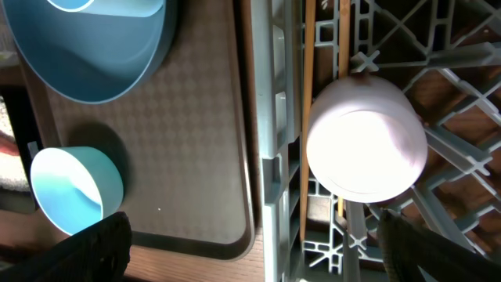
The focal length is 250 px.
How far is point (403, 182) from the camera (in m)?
0.125
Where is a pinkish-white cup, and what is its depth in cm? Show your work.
Position in the image: (366, 145)
Opposite edges: (308, 161), (418, 117)
Size in pixels = √((418 - 308)² + (161 - 117)²) = 118 px
True size ≈ 5.7 cm
Depth = focal length × true size / size in pixels = 250 × 5.7 / 118 = 12.1 cm
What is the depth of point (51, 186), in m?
0.340
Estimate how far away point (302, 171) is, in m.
0.229
